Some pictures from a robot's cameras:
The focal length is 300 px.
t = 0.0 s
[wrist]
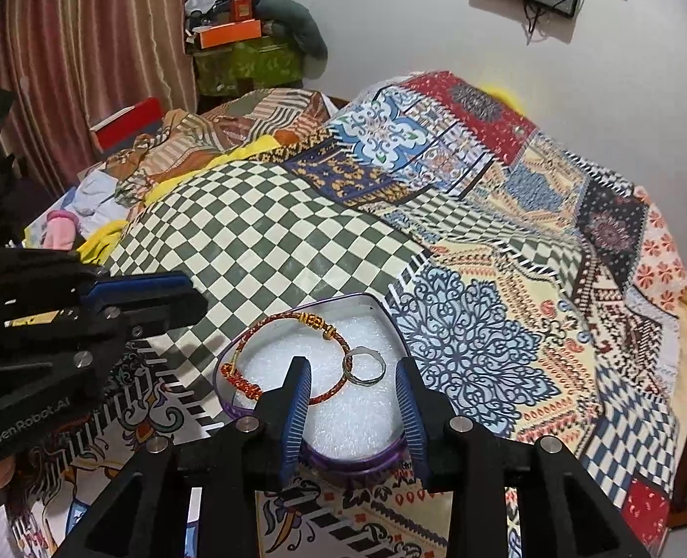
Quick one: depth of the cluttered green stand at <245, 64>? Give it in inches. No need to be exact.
43
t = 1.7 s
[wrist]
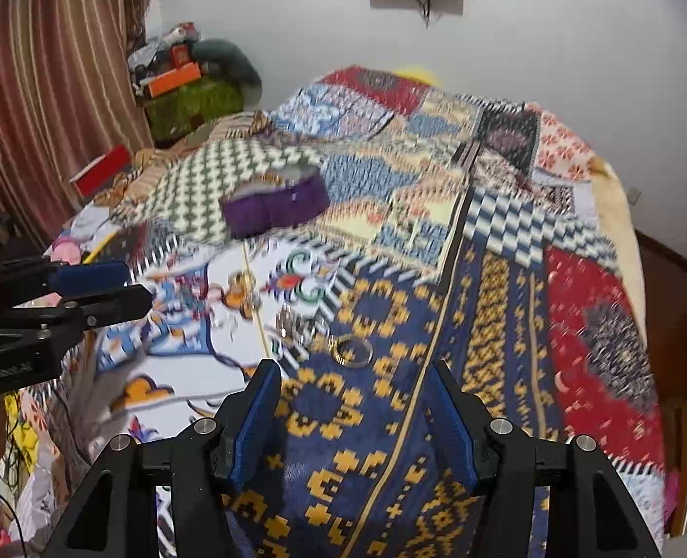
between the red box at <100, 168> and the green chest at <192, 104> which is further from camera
green chest
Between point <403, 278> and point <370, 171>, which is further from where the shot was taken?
point <370, 171>
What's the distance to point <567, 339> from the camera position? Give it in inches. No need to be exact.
7
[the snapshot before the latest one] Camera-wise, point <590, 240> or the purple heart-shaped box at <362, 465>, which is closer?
purple heart-shaped box at <362, 465>
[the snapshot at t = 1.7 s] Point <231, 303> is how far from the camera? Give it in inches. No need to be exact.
7
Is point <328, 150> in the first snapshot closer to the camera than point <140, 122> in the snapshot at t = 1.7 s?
yes
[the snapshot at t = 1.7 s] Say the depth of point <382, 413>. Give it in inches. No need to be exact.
5
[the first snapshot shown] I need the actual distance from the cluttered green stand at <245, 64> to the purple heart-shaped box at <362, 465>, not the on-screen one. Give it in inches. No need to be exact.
60
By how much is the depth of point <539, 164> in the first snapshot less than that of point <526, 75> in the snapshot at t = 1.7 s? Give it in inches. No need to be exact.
19
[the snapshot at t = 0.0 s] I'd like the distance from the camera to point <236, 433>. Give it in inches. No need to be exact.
3
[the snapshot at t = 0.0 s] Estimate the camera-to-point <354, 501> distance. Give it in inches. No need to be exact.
4
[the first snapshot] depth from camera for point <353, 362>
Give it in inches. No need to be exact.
6
